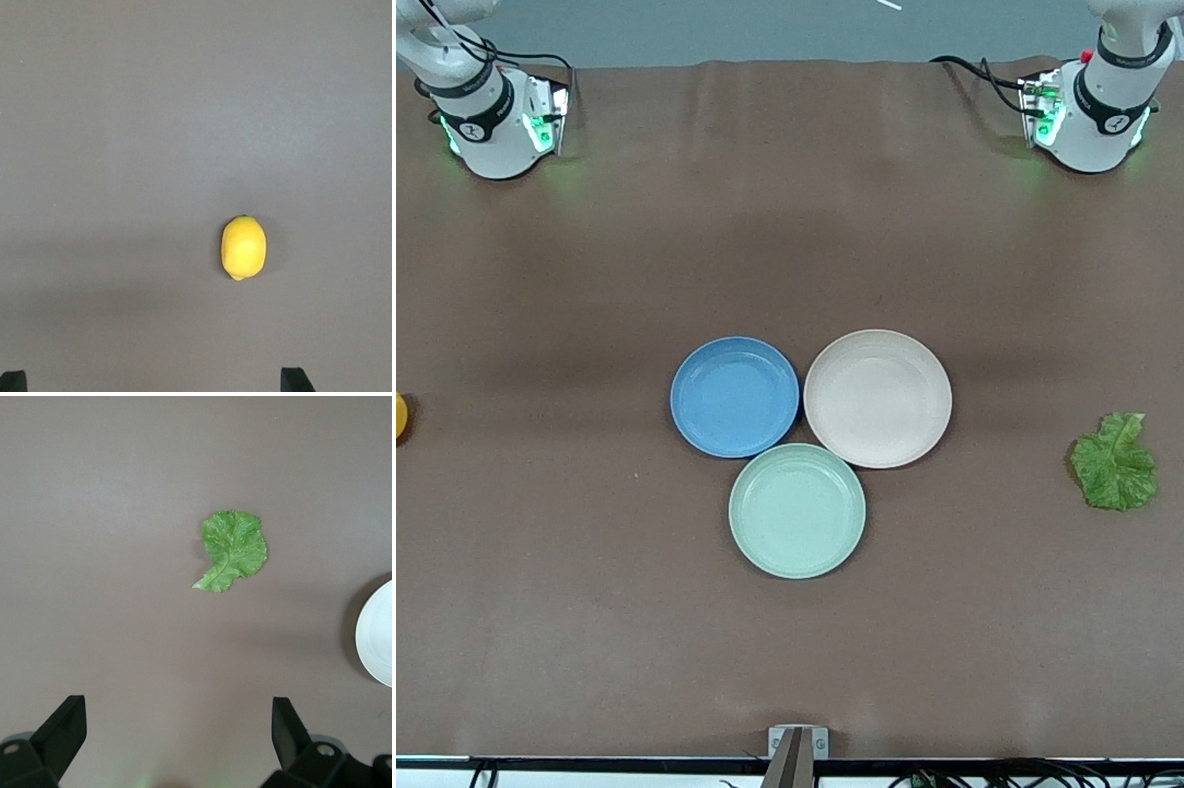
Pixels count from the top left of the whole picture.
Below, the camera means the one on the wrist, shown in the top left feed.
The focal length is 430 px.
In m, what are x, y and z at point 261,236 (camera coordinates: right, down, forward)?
(0.088, 0.056, 0.584)

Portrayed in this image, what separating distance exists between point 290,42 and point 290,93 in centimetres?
7.1

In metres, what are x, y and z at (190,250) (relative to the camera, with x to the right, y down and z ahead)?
(-0.009, 0.081, 0.638)

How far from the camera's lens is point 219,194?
0.633 m

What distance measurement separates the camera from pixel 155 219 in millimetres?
635

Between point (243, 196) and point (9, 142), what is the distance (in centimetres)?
35.3

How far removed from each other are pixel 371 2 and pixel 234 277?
0.427 metres

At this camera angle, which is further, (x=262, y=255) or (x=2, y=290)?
(x=2, y=290)

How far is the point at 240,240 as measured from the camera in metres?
0.578

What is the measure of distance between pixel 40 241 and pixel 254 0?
18.33 inches

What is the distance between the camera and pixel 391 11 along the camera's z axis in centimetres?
61.8

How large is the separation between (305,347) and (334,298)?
8.7 centimetres

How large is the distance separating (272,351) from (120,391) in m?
0.244

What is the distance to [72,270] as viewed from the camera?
0.639 metres

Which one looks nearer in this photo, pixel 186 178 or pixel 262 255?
pixel 262 255

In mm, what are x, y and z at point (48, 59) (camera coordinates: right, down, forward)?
(-213, -196, 622)

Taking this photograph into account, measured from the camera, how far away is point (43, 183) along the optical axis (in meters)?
0.632

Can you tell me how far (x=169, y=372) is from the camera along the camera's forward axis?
2.127ft

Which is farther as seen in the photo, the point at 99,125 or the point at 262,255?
the point at 99,125

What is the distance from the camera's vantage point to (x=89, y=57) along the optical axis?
24.46 inches

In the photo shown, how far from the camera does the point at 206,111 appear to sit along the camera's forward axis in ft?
2.053
